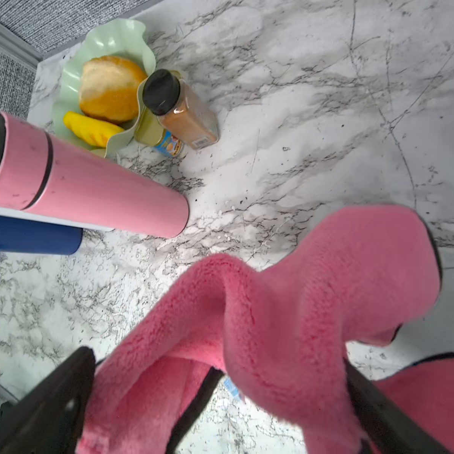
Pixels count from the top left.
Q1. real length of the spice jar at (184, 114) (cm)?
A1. 10.7 centimetres.

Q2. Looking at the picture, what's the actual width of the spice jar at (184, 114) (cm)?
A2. I'd put it at 5.1 centimetres.

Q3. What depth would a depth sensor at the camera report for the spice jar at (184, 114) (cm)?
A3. 28.4 centimetres.

